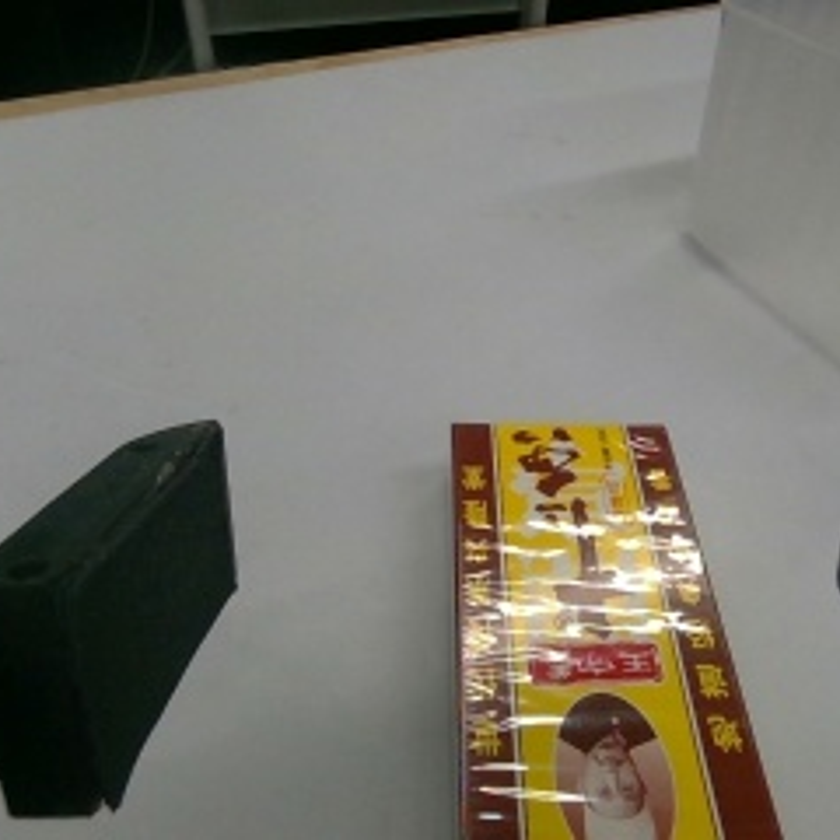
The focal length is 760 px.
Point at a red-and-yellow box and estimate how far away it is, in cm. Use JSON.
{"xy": [607, 736], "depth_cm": 14.3}
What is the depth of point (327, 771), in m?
0.165
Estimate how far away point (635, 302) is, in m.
0.285
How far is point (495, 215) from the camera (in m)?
0.323
